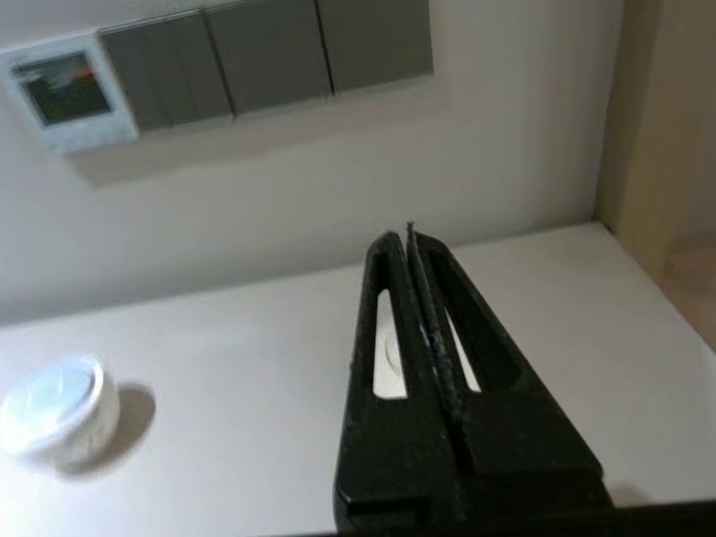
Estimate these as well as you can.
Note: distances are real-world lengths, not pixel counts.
**How distant is the spot at (181, 247) from the spot at (127, 487)? Round it. Say it as you would aloud.**
twenty-five centimetres

**How distant is the spot at (578, 228) from the spot at (641, 353)? Round it. Say it as you would aloud.**
seventeen centimetres

**How distant is the spot at (404, 199) from the spot at (255, 104)? Round it. Say it as you would aloud.**
seventeen centimetres

**Estimate depth: the spot at (641, 353). Round it. Say it as you would aloud.**
thirty-seven centimetres

**From this vantage point, how far off is the spot at (404, 199)? Round it. Say it as you would aloud.**
forty-nine centimetres

**How far does the camera sit from the spot at (578, 228)? Round it. Say it as you would aloud.**
fifty centimetres

**Depth reading at the spot at (181, 247)? Round it. Say it as you would aloud.**
fifty-one centimetres

